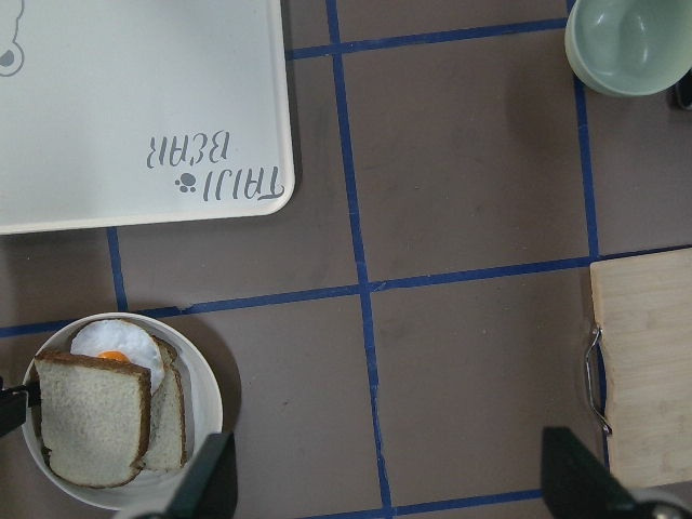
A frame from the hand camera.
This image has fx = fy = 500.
From where the picture was taken, the point at (493, 221) is about 512 millimeters away.
The point at (649, 142) appears at a camera distance of 508 millimeters.
The camera is separated from the point at (9, 324) by 514 millimeters.
The distance separating the point at (9, 324) and the point at (8, 77) is roughly 248 millimeters.
Looking through the camera, the point at (8, 77) is about 492 millimeters away.
Seen from the camera, the point at (549, 356) lies at a depth of 523 millimeters.
The distance from the point at (549, 356) to the point at (351, 196) is 264 millimeters.
The z-distance from the camera to the point at (351, 196) is 508 millimeters.
